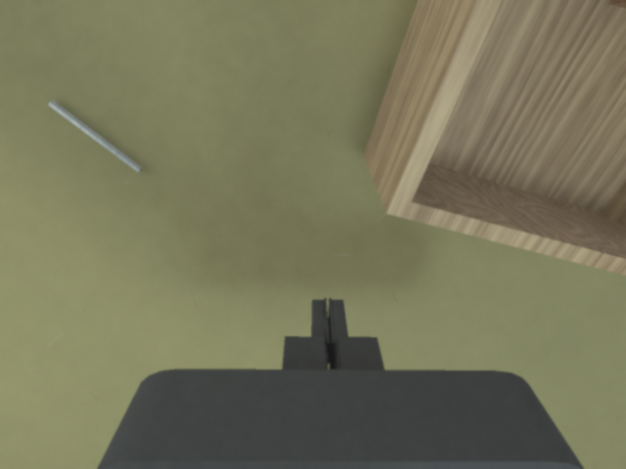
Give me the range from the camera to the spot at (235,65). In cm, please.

16.3

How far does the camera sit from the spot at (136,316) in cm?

23.9

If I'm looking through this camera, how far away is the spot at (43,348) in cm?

25.5

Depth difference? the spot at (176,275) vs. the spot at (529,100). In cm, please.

5.5

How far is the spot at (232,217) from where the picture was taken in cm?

20.2

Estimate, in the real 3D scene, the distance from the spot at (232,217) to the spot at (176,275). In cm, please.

5.8

